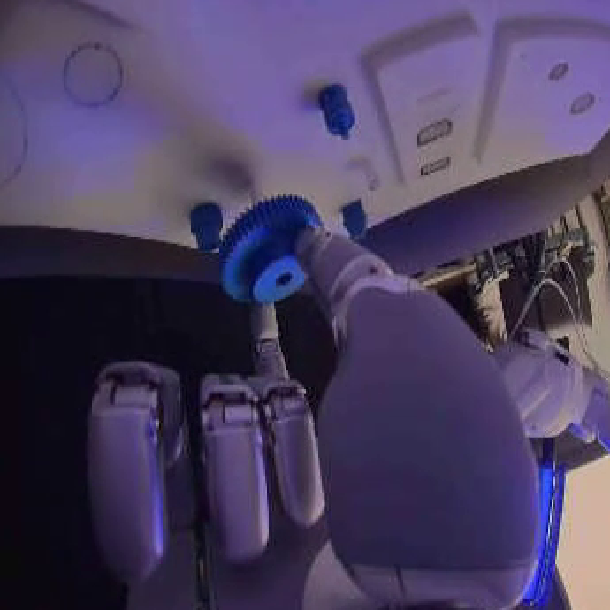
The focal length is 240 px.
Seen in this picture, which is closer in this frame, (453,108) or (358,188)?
(453,108)

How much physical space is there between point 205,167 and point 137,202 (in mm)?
46

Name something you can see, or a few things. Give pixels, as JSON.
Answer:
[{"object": "board", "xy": [260, 18]}]

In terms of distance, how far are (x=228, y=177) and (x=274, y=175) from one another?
0.03m

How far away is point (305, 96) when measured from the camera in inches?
3.96

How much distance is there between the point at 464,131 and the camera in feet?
0.41

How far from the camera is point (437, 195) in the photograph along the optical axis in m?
0.21

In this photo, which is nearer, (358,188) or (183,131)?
(183,131)

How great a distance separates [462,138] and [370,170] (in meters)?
0.07

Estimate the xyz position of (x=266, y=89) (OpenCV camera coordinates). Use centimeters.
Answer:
(-1.8, -7.8, 9.2)

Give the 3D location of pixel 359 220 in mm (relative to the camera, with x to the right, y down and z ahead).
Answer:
(46, -60, 200)

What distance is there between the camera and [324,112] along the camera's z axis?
103 mm

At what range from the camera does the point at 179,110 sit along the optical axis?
8.6cm

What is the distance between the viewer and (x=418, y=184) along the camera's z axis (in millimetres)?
190

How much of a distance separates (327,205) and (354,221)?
0.03 metres

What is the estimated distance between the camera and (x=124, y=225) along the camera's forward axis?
13.0 centimetres

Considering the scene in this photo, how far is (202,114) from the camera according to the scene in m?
0.09

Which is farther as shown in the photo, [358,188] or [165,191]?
[358,188]
